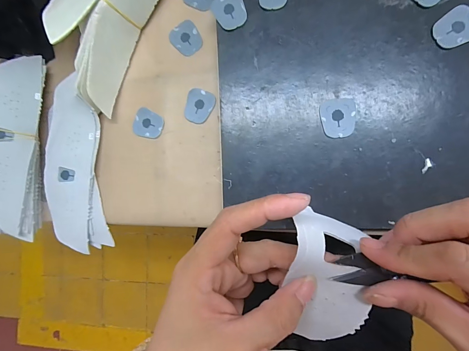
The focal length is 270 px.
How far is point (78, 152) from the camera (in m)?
0.325
